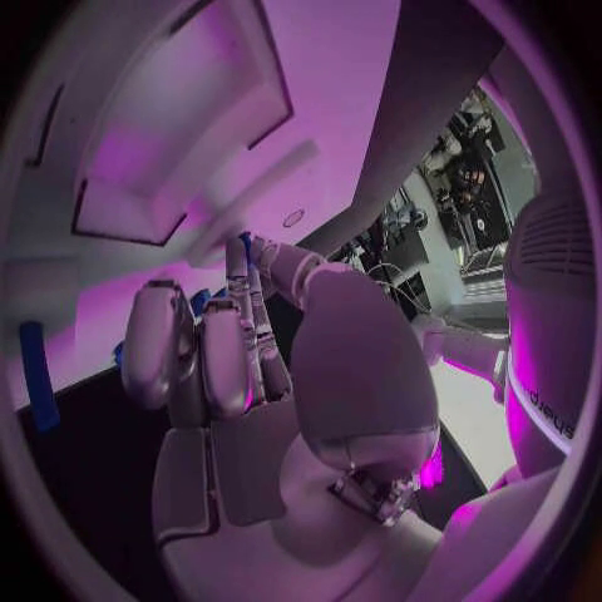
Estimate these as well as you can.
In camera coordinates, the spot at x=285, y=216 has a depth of 143 mm.
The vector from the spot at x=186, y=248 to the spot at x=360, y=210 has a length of 307 mm.
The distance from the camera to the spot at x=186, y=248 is 97 mm.
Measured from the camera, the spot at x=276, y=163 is 83 mm away.
